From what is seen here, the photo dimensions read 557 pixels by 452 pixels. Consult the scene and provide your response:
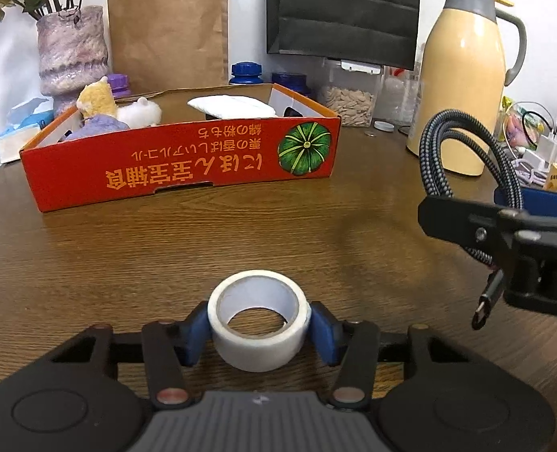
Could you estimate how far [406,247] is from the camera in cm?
23.5

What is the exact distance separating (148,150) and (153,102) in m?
0.192

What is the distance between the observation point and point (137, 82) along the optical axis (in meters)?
0.435

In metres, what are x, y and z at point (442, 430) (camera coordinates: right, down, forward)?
(0.033, 0.040, 0.043)

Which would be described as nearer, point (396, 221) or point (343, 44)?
point (396, 221)

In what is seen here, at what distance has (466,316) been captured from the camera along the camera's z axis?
0.174 meters

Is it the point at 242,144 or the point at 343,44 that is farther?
the point at 343,44

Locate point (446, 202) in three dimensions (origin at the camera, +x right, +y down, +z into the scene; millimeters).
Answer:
(70, -10, 111)

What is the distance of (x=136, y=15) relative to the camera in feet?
1.210

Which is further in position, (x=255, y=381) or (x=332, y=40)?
(x=332, y=40)

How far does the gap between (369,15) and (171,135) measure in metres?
0.400

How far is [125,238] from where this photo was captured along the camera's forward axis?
21.9cm

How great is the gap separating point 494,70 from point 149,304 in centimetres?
48.9

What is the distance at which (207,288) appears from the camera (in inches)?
7.25

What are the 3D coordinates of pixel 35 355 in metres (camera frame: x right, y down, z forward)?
(-0.142, 0.076, 0.121)

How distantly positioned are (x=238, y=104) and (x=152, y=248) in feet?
0.624

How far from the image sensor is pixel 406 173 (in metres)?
0.366

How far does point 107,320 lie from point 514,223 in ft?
0.666

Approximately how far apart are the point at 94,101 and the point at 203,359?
0.377 m

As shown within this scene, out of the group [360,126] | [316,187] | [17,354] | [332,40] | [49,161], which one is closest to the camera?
[17,354]

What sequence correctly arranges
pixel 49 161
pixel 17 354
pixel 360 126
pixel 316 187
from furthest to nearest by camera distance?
pixel 360 126, pixel 316 187, pixel 49 161, pixel 17 354

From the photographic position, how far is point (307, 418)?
0.051 meters

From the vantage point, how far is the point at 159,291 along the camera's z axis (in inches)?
6.99
